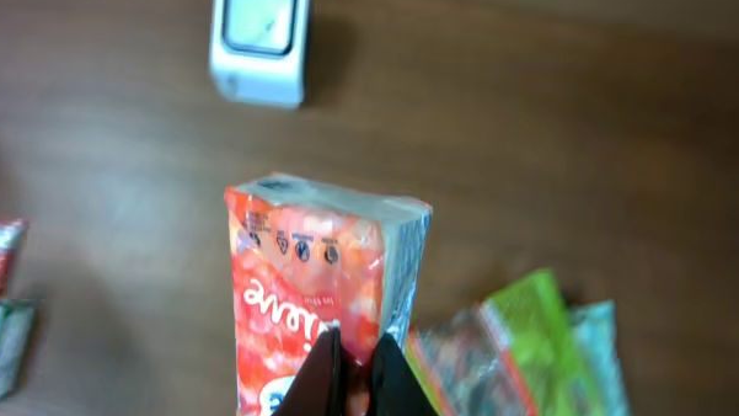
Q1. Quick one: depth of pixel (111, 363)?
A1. Somewhere near 389 millimetres.

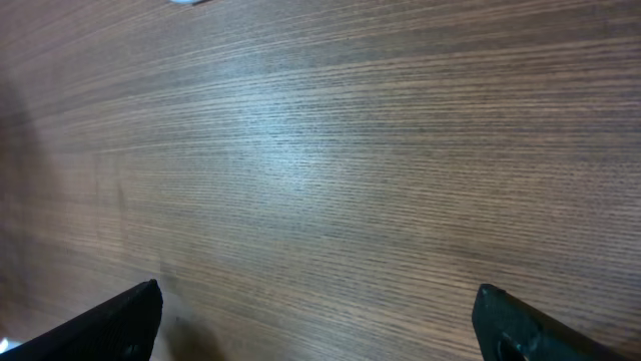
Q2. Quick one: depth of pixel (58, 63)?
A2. Somewhere near 330 millimetres.

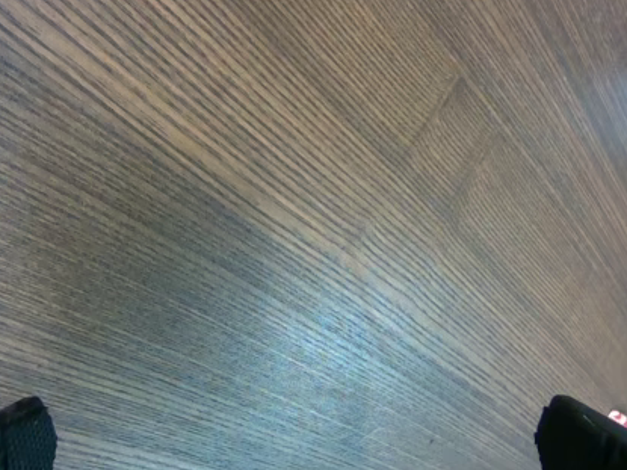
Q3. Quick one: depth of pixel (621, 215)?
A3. Somewhere near 310 millimetres.

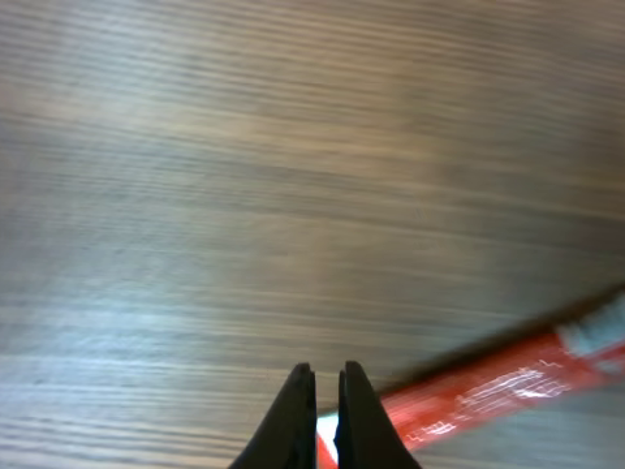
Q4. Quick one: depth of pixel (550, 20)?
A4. Somewhere near 132 millimetres.

